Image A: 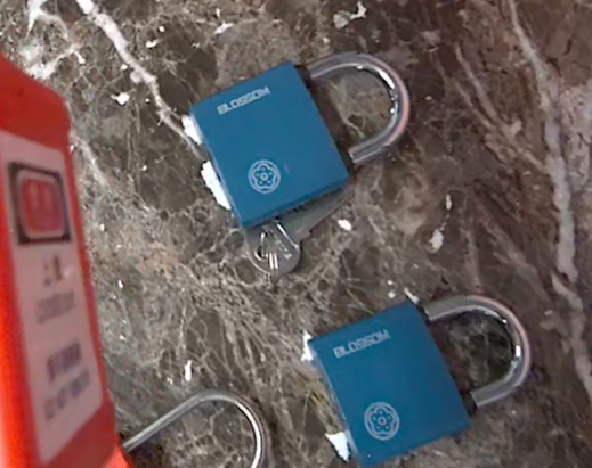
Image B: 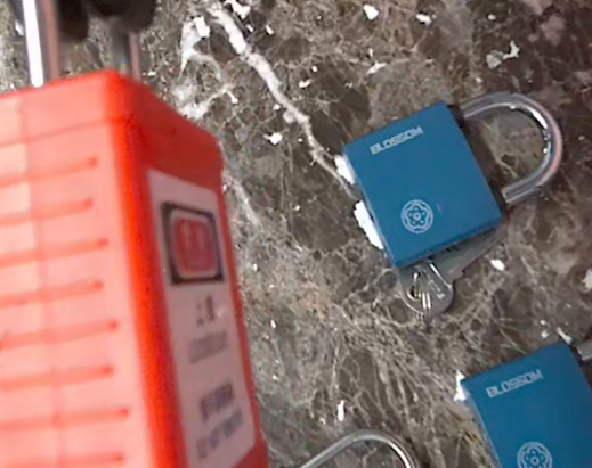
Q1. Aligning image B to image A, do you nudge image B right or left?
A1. left

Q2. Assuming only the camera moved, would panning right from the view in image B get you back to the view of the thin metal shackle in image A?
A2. yes

